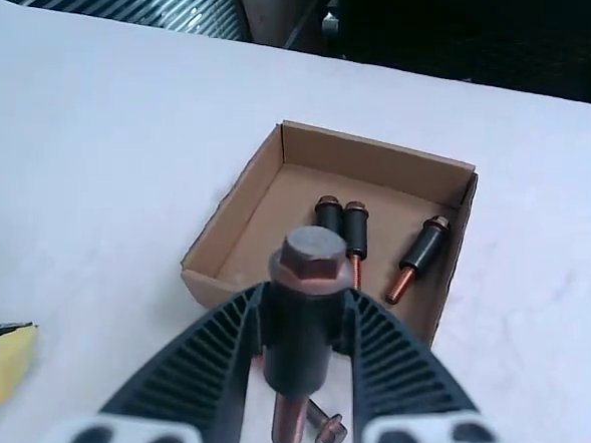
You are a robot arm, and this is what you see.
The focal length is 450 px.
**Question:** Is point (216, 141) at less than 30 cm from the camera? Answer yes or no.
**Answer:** no

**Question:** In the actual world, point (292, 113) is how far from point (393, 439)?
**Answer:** About 384 mm apart.

